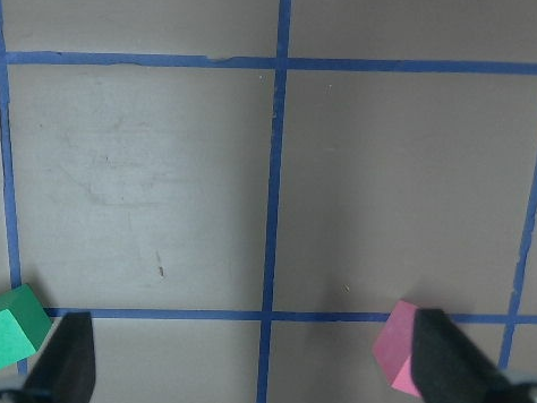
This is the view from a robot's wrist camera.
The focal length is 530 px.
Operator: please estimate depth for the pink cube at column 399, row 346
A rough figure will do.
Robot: 483 millimetres
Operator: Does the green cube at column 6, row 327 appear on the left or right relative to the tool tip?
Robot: Left
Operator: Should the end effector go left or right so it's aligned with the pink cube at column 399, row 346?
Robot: Right
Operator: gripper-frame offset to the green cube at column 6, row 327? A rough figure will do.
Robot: Left: 197 millimetres, down: 138 millimetres, forward: 271 millimetres
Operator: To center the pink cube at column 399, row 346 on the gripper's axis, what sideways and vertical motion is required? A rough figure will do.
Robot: Right: 151 millimetres, down: 167 millimetres
